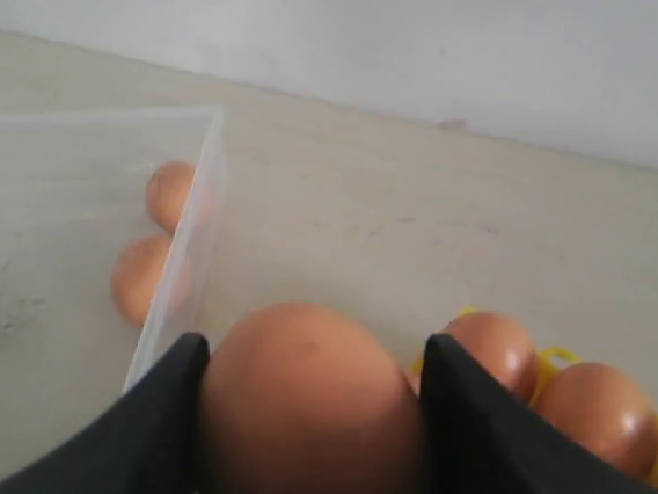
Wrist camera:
Q1. Work out how far the spot at (225,277) is from the camera's viewpoint. Give it in millimetres. Roughly is fine. Leave out the unit.
A1. 363

Q2. What's the camera's distance to the spot at (275,266)? Give it in millimetres. Roughly is fine. Leave out the unit.
A2. 368

Q3. Pick the nearer of the spot at (138,189) and the spot at (627,211).
A3. spot at (627,211)

Q4. What is the Euclidean distance between the spot at (275,266) and the spot at (562,220)? Give it in millimetres. Roughly is fine. Leave out the unit.
A4. 190

Q5. How do the spot at (562,220) and the spot at (29,29) compare, which is closer to the camera?
A5. spot at (562,220)

Q6. the depth at the spot at (423,320)? Give it in millimetres. Roughly is fine. Leave out the unit.
A6. 326

Q7. Between the spot at (138,189) and the spot at (423,320), how far is it? Give it in millimetres. Roughly is fine. Leave out the unit.
A7. 246

